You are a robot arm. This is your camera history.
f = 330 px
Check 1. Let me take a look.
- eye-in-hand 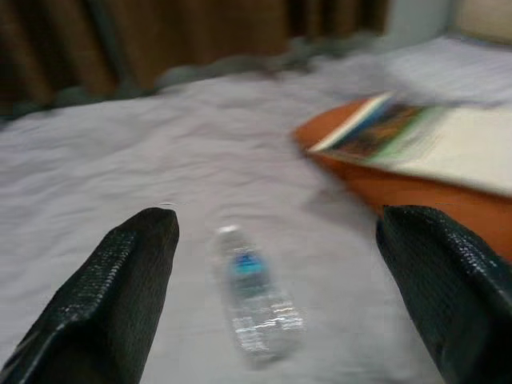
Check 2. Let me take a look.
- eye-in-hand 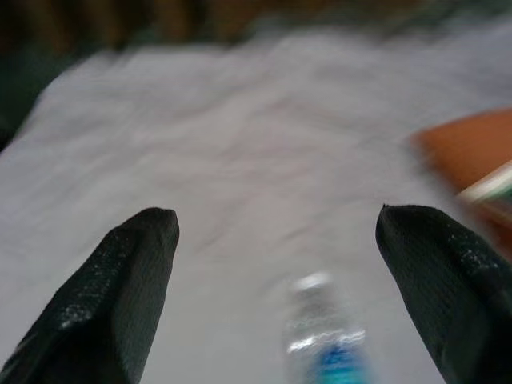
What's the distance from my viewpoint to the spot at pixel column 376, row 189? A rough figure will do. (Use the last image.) 47 centimeters.
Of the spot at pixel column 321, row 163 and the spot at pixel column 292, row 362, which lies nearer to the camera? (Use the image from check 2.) The spot at pixel column 292, row 362.
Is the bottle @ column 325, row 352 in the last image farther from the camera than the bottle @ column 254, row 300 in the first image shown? No.
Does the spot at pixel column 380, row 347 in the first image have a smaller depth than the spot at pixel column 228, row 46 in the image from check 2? Yes.
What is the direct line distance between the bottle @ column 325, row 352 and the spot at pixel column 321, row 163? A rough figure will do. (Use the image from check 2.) 30 centimeters.
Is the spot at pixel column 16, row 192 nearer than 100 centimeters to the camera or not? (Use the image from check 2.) Yes.
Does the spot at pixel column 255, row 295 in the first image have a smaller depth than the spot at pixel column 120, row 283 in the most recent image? No.
